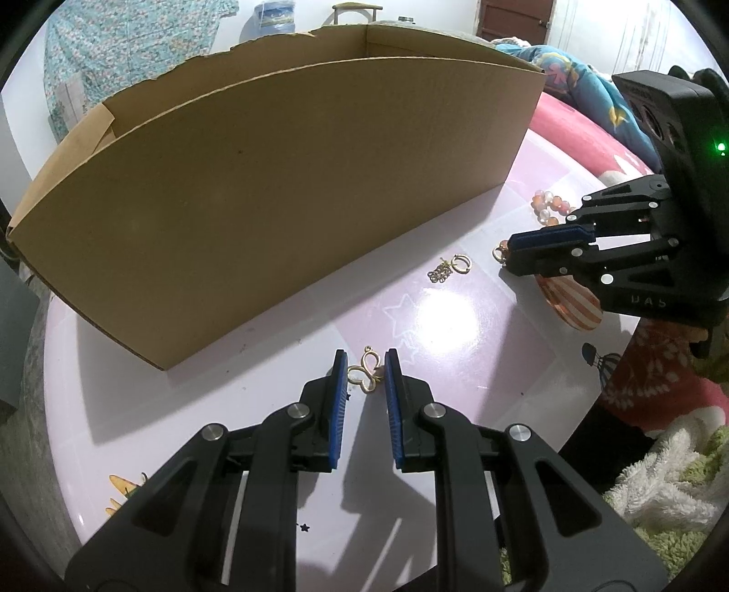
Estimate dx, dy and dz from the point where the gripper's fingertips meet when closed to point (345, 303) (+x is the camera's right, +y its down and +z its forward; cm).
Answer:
(-1.1, -2.8, 1.9)

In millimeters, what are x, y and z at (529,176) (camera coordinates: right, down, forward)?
(161, -112, 225)

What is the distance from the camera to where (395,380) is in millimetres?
93

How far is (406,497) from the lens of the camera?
9.8cm

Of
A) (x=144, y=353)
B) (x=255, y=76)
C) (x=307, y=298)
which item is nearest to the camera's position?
(x=144, y=353)

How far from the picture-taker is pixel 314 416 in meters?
0.079

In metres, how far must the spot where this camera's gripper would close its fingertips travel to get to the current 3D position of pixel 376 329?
0.020

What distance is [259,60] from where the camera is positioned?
0.187 m

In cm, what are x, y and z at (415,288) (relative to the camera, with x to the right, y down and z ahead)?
(2.8, -0.1, 15.6)

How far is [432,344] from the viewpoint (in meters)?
0.139

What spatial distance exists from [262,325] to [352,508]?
10.2 cm

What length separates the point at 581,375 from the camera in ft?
0.421

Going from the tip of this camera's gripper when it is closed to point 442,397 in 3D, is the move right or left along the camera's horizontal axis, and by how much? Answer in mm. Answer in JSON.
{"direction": "right", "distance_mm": 37}

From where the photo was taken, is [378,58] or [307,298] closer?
[378,58]

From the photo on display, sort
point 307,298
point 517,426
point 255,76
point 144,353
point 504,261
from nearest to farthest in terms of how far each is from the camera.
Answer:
1. point 517,426
2. point 144,353
3. point 307,298
4. point 504,261
5. point 255,76

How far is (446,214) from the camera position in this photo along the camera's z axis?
0.190 meters

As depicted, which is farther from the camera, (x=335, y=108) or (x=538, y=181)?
(x=538, y=181)

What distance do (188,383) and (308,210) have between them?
0.352ft

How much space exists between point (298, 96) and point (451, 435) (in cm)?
10.4

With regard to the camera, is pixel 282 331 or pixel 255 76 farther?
pixel 255 76

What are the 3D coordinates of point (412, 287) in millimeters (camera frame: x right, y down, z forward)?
(26, -2, 156)

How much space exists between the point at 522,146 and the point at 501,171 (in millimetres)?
101

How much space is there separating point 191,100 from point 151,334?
0.097 m

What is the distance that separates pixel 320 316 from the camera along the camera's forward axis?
0.474ft

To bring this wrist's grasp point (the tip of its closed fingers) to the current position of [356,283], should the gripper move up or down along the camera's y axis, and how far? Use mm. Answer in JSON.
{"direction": "up", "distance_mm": 39}

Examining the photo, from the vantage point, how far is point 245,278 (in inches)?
4.50

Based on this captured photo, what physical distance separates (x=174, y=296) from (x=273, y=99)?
81 millimetres
